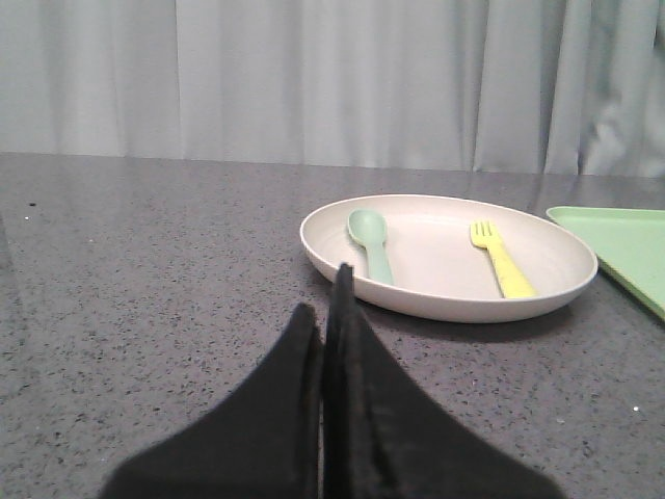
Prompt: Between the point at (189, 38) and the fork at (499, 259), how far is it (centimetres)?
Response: 53.5 centimeters.

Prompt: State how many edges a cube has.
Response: 12 edges

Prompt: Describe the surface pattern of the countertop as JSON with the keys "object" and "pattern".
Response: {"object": "countertop", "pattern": "speckled"}

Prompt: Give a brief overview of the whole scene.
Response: A shallow, pale dish holding a green spoon and a yellow fork sits on a dark speckled surface. A flat green item is partly visible at the right edge, and pale curtain-like folds hang in the background. Dark gripper parts reach up from the bottom of the view.

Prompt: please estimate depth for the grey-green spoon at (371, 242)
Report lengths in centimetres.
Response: 43.6 centimeters.

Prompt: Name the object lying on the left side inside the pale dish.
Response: It is a green spoon.

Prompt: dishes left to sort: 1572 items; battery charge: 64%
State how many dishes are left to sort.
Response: 1572 items

